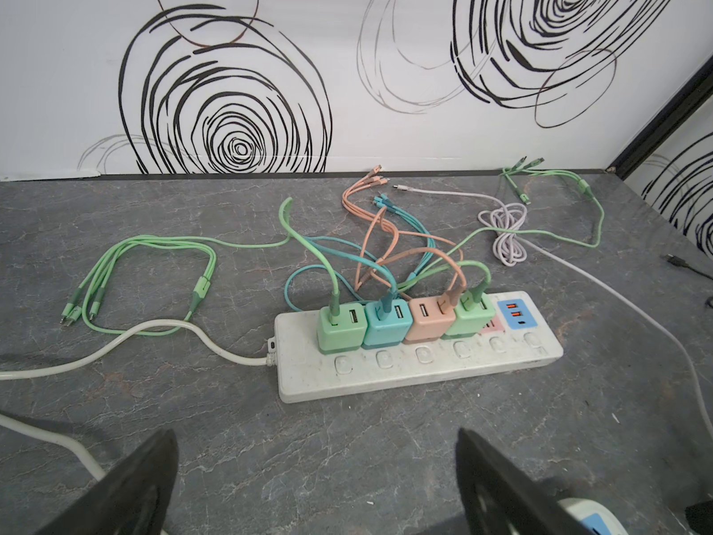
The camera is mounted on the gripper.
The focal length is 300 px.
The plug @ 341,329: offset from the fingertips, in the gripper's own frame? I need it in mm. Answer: 24 right; 67 down; 146 forward
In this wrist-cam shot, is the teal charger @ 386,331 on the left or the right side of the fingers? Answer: right
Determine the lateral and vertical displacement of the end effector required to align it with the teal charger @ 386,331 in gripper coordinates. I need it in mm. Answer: 65 right; 76 down
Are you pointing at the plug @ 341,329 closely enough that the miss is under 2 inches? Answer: Nope.
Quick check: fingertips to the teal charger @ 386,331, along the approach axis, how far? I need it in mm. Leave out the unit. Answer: 154
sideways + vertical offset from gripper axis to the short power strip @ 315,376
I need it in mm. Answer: 1 right; 116 down
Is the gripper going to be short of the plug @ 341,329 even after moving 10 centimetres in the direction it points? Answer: Yep.
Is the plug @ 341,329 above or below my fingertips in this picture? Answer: Above.
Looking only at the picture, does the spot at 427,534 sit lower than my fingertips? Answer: Yep.
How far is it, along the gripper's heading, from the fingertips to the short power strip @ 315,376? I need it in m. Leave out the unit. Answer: 0.145
